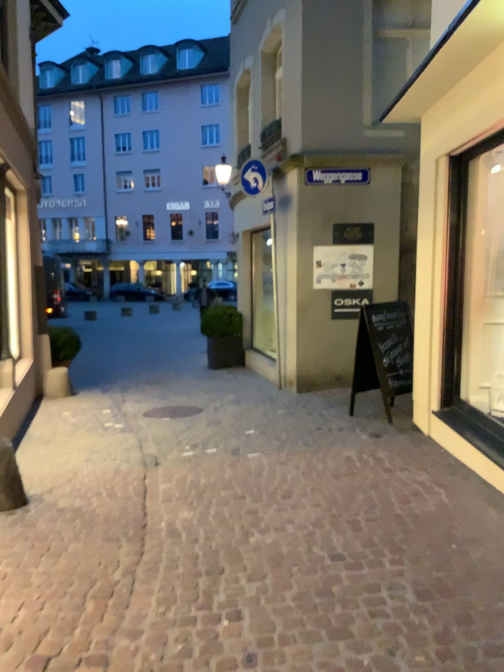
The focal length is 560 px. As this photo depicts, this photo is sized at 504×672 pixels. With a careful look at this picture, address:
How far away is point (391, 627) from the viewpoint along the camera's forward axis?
7.47 feet

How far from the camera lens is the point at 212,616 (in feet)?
7.91

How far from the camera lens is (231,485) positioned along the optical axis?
412cm

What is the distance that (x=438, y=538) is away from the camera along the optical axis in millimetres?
3086

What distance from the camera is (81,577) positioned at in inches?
109

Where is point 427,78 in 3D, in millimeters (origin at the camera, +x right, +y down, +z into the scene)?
(1349, -1905, 4293)

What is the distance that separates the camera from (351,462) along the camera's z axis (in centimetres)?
458

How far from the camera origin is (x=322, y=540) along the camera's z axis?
312cm

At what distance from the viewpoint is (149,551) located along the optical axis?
308 centimetres

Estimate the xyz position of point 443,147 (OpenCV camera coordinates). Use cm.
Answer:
(155, -147, 454)

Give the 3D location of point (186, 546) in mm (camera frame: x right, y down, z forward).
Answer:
(-359, 1209, 3131)

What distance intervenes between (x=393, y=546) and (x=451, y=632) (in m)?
0.78

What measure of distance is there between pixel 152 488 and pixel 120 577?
1.32 meters

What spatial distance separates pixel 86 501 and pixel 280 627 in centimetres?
195

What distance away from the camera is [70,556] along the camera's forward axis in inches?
118
